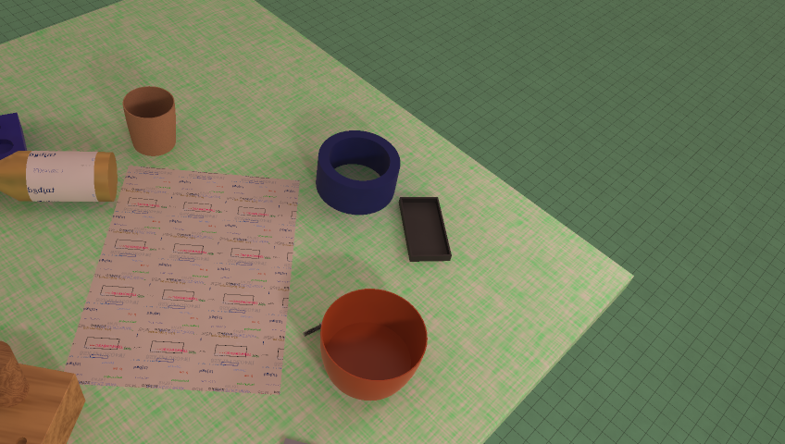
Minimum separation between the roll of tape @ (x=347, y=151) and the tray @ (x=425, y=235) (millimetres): 9 millimetres
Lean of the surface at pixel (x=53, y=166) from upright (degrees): 68°
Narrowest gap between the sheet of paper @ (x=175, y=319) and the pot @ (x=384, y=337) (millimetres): 41 millimetres
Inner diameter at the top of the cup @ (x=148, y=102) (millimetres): 57 millimetres
